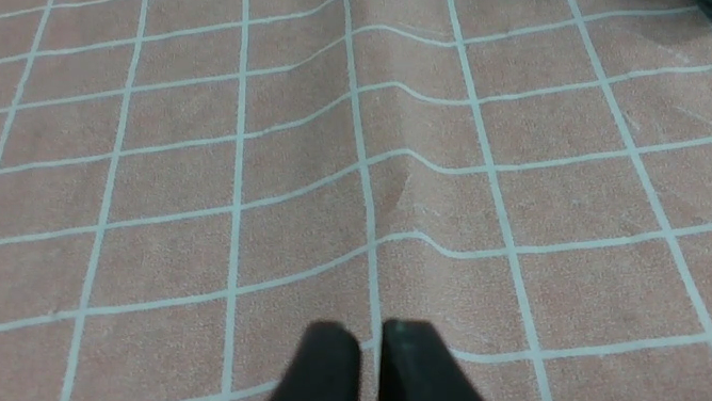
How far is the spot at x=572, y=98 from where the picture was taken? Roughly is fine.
0.35 meters.
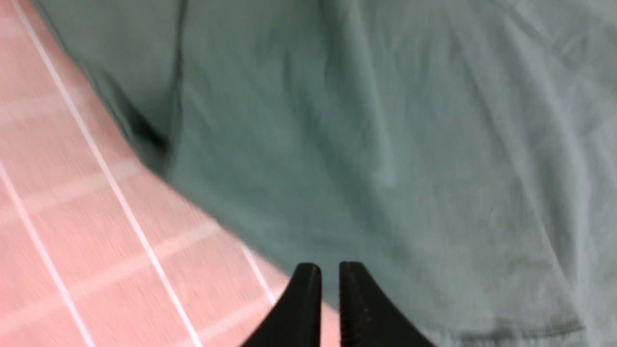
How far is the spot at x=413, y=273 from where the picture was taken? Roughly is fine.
0.24 meters.
